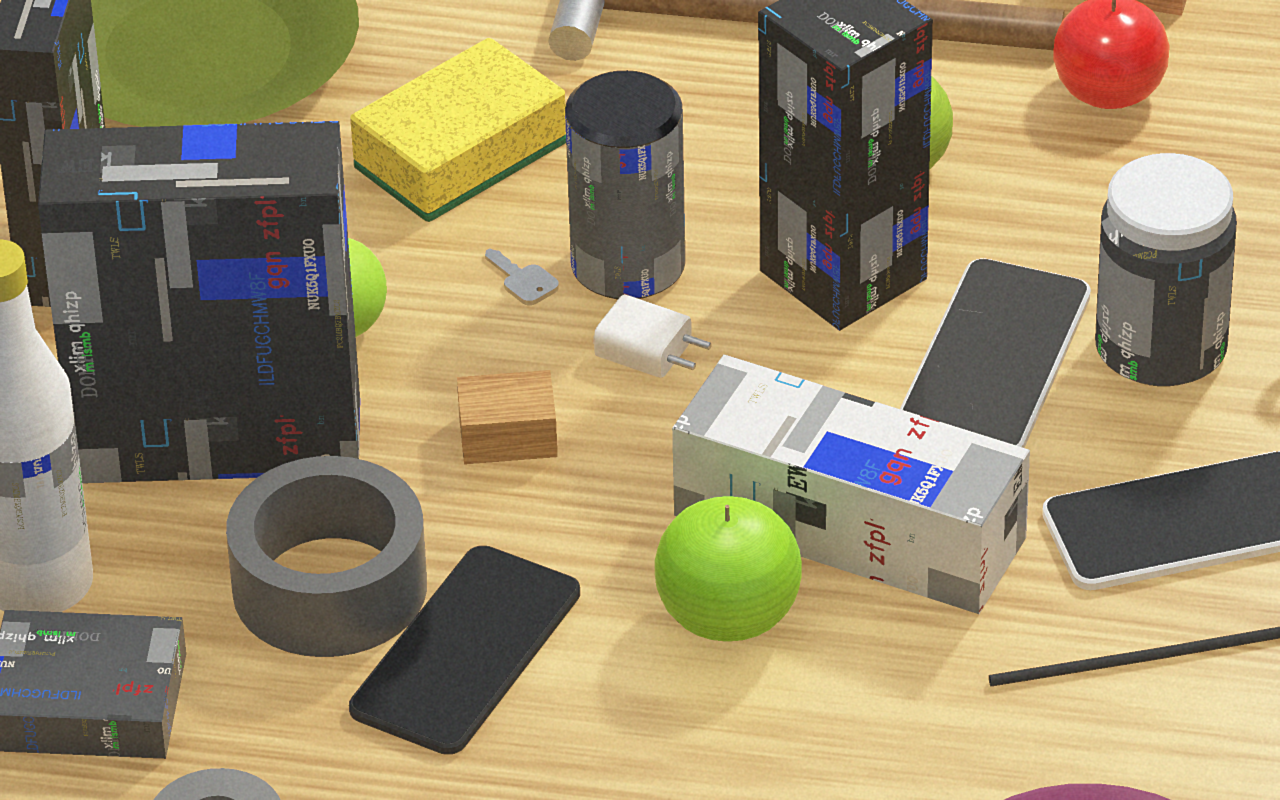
Prompt: i need the depth for the charger at column 645, row 337
Use cm. Reply in plain English.
Response: About 304 cm.

Prompt: From the viewpoint of this shot, is the phone at column 998, row 349 under 200 cm away?
Response: no

Prompt: Checking: how far is the point at column 119, row 224 from my camera right now in cm? Reply in plain English.
Response: 286 cm, roughly.

Prompt: is the box at column 858, row 480 closer than 100 cm to the camera
Response: no

Prompt: Compute the depth of the point at column 683, row 17 in camera coordinates. Use cm. Reply in plain English.
Response: The point at column 683, row 17 sits about 328 cm away.

Prompt: For this image, determine the depth of the point at column 144, row 682. Use cm. Reply in plain English.
Response: Roughly 284 cm from the viewpoint.

Prompt: Along the viewing direction, how far away is the point at column 5, row 375 in cm? Reply in plain English.
Response: I'd say 281 cm.

Prompt: How far is the point at column 1097, row 184 from where the picture was taken in cm? Reply in plain English.
Response: Its depth is about 316 cm.

